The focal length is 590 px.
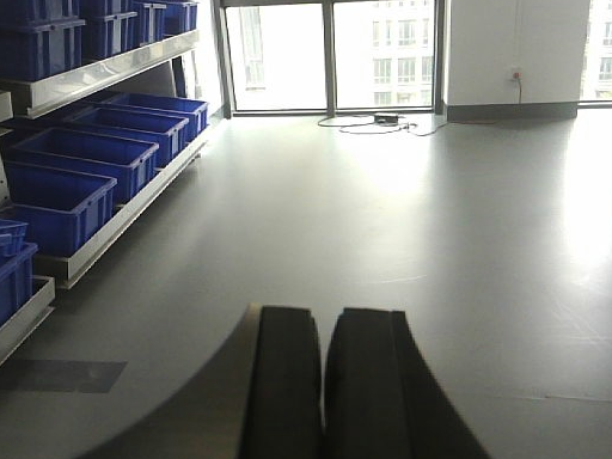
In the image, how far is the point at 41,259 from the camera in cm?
183.0

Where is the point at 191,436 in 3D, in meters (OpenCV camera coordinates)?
(-0.015, 0.027, 0.078)

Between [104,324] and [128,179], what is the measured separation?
633 mm

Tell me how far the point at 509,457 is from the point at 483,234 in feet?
3.925

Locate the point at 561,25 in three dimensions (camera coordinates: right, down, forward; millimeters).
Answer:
(1722, -1377, 3965)

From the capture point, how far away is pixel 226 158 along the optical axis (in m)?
3.621

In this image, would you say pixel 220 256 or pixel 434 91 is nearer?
pixel 220 256

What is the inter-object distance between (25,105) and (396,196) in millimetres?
1693

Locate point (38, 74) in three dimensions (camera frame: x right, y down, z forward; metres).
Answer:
(-0.782, -0.455, 1.731)

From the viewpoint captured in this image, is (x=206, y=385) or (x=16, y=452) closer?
(x=206, y=385)

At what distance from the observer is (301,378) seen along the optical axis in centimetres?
9.7

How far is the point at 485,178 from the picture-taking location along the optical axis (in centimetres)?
299.6

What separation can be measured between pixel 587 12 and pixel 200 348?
11.759 feet

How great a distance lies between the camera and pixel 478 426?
1.382 metres

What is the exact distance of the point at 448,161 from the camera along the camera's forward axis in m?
3.296

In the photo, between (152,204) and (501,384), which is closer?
(501,384)

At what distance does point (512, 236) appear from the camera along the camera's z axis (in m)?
2.340

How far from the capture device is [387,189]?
115.27 inches

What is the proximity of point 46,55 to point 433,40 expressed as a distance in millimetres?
3204

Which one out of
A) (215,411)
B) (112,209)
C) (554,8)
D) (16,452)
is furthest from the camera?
(554,8)

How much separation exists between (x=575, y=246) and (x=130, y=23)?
76.28 inches

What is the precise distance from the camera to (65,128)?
2636 millimetres

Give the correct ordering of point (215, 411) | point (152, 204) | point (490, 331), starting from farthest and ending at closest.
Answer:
point (152, 204)
point (490, 331)
point (215, 411)
